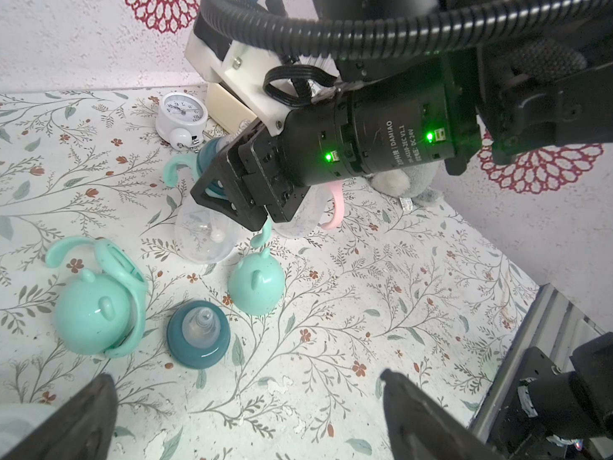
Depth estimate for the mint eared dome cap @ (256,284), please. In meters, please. 0.316
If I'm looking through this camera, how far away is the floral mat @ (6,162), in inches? 11.5
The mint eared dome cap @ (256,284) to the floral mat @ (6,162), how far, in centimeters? 35.0
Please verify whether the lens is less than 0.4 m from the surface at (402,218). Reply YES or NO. NO
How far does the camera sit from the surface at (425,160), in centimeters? 16.8
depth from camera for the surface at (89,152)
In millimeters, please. 354
